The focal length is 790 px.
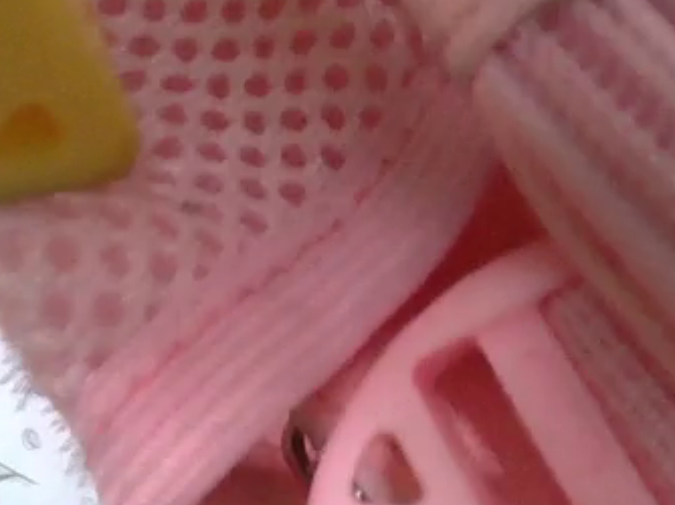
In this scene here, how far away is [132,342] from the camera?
47 millimetres

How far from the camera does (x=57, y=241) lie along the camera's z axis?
0.048 metres

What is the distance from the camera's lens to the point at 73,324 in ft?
0.154

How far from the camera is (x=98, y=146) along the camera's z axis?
4.6 cm
